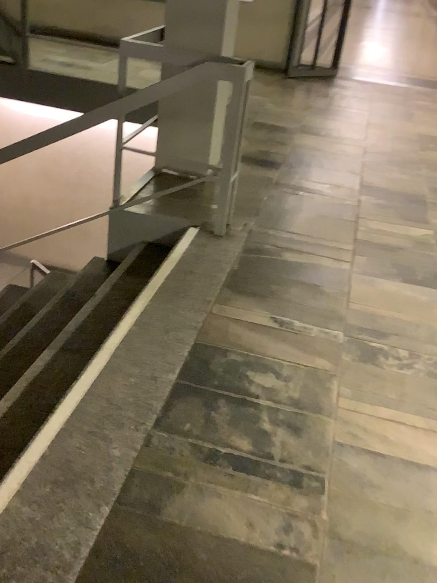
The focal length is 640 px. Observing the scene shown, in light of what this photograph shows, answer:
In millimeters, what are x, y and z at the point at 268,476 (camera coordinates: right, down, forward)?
(153, 568, 2000)

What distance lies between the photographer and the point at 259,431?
2.18m

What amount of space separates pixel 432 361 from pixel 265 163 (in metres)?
2.45

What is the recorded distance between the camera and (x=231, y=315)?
110 inches

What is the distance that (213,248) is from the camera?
11.0 ft

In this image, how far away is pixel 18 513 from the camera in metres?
1.75

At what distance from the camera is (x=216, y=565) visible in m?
1.70

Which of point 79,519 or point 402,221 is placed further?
point 402,221

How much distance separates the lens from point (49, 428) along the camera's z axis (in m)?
2.02

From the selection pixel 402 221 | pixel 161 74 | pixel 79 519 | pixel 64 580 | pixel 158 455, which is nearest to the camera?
pixel 64 580

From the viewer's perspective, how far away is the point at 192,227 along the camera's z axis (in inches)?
140

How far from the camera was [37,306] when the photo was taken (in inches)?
138

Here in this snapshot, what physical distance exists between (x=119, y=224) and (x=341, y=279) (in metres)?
1.36

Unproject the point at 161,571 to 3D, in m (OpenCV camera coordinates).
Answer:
(-0.14, 0.71, 1.66)

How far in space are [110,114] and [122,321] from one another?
4.33 feet

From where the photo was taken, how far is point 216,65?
325cm

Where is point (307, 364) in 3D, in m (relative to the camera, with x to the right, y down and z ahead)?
(0.35, 0.29, 2.55)

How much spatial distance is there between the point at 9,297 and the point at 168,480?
7.57ft

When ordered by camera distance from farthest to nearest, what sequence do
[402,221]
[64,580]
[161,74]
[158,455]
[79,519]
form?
[402,221], [161,74], [158,455], [79,519], [64,580]

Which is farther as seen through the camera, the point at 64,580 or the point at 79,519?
the point at 79,519

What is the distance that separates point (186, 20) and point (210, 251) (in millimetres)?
1512

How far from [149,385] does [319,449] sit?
2.07ft

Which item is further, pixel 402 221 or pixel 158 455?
pixel 402 221
